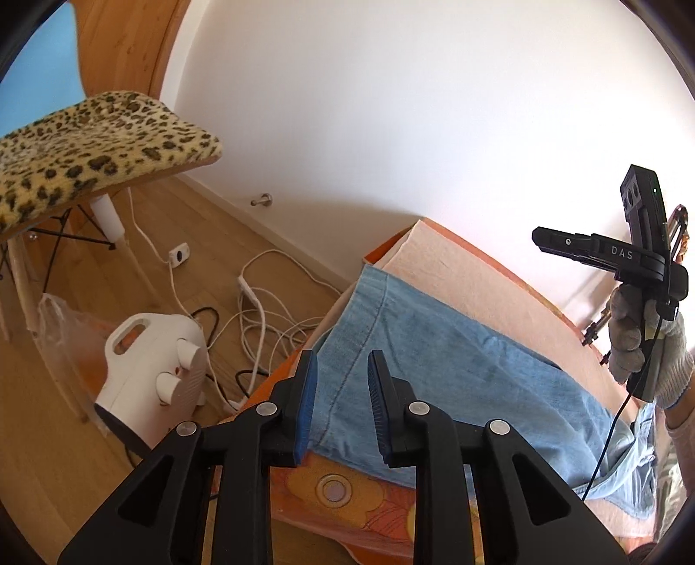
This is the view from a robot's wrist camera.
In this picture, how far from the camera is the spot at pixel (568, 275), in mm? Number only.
503
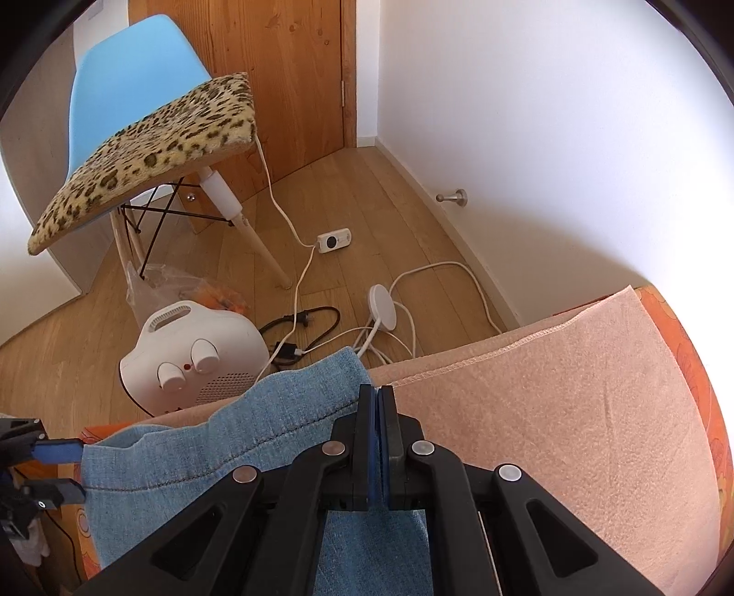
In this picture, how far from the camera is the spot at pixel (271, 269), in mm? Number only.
608
